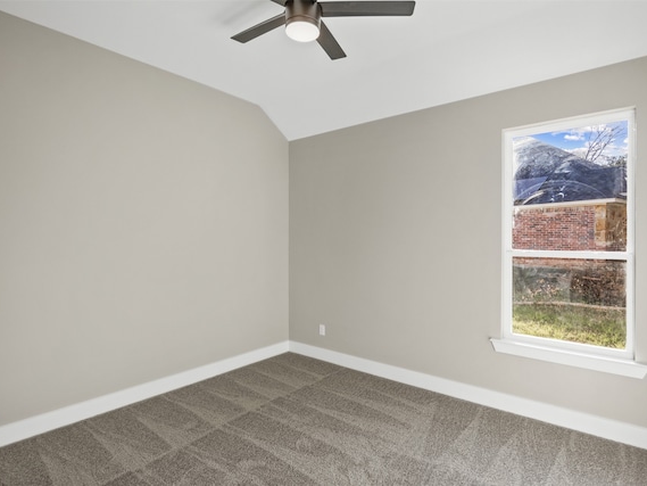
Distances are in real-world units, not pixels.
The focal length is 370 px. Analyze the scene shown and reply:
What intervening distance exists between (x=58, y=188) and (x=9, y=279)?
69 centimetres

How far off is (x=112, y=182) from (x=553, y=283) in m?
3.56

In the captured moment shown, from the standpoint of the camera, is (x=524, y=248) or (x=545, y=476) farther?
(x=524, y=248)

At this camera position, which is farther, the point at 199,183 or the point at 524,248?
the point at 199,183

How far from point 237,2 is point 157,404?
3.06 metres

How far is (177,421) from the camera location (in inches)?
110

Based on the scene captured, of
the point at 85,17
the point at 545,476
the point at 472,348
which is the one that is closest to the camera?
the point at 545,476

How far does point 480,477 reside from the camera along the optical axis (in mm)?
2129

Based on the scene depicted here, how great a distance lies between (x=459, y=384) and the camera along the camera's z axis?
10.3 feet

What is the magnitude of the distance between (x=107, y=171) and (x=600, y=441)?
4094mm

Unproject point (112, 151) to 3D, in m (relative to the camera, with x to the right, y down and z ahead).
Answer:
(-1.68, -0.72, 2.97)

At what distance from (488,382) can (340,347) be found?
60.6 inches

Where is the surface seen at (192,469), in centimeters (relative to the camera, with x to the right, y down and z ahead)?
(-79, 136, 224)

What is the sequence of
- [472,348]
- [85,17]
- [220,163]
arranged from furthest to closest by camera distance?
[220,163]
[472,348]
[85,17]

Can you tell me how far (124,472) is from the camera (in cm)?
221

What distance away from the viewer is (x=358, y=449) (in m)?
2.42

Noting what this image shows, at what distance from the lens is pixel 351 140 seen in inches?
152

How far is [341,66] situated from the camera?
316 centimetres

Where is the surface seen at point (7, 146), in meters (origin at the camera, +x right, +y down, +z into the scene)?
(-2.08, -0.64, 2.48)

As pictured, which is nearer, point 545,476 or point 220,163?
point 545,476

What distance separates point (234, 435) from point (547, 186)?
9.79 feet

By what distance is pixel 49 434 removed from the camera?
8.57 feet

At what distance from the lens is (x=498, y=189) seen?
9.63 ft
